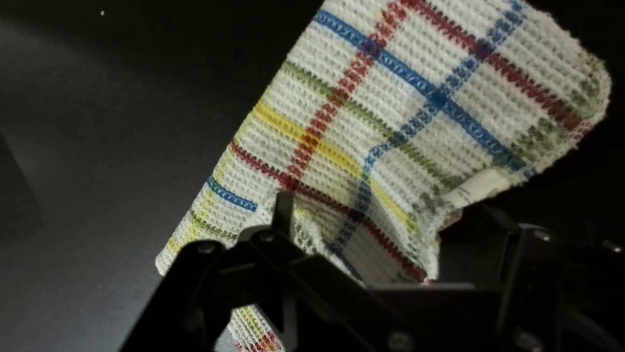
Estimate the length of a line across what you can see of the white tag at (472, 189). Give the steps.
True size ≈ 2.5 cm
Edge pixels: (449, 201), (502, 176)
Size in pixels = √((502 - 449)² + (201 - 176)²) = 59 px
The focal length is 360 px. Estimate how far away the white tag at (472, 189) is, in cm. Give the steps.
Depth = focal length · true size / size in pixels = 360 · 2.5 / 59 = 15.3 cm
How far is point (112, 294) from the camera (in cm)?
32.3
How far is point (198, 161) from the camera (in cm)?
26.3
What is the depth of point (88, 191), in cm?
32.1
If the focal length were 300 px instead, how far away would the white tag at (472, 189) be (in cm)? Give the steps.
Depth = focal length · true size / size in pixels = 300 · 2.5 / 59 = 12.7 cm
